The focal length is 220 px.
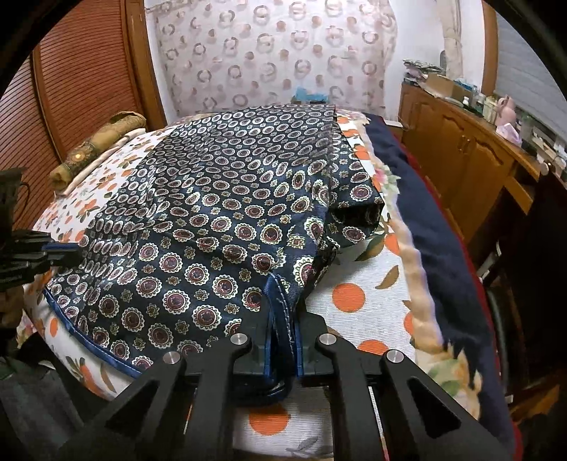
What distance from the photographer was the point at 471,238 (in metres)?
0.806

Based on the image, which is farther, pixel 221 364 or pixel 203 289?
pixel 203 289

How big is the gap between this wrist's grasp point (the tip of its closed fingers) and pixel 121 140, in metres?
0.586

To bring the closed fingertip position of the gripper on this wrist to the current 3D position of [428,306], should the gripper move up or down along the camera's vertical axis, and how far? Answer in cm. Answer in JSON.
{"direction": "down", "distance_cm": 9.1}

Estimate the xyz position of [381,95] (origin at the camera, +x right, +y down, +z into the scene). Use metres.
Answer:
(0.873, -1.286, 1.472)

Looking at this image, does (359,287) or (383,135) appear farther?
(383,135)

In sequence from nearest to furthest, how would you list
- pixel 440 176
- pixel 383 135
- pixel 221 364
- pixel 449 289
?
pixel 221 364
pixel 449 289
pixel 383 135
pixel 440 176

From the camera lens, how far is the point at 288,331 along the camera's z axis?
8.4 centimetres

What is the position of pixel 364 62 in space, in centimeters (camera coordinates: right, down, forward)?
(69.3, -149.9, 128.4)

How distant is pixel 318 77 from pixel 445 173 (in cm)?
129.6

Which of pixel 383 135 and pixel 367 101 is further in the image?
pixel 367 101

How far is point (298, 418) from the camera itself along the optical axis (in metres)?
0.079

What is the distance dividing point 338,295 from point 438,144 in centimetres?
149.9

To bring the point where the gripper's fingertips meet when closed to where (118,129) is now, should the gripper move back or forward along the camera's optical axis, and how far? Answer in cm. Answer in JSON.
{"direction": "forward", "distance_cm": 26.9}

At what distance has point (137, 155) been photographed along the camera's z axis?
0.356 metres

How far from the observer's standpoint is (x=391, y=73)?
1310 millimetres

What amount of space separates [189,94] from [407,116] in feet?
6.597

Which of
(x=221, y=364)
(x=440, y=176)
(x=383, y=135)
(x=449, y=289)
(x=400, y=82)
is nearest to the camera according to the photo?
(x=221, y=364)

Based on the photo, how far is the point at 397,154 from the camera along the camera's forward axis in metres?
0.774

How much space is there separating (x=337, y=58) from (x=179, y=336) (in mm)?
2073

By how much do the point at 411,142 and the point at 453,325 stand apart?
5.449 ft

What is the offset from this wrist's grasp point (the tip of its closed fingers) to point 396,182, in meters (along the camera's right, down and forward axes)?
(0.381, -0.240, 0.517)

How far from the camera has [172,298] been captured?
113 mm

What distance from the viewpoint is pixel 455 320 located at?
0.324 metres

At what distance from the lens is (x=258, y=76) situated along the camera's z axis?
1.533m

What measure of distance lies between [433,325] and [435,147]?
1314 mm

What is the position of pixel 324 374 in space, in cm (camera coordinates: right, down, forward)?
(1.4, 4.3, 6.3)
